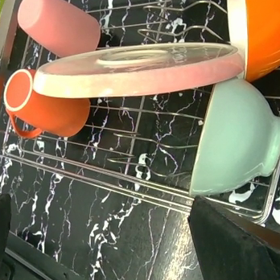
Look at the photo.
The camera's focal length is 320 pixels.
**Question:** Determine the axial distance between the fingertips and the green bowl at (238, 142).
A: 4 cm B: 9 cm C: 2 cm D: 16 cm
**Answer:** B

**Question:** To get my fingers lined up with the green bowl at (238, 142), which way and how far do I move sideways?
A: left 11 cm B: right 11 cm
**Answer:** B

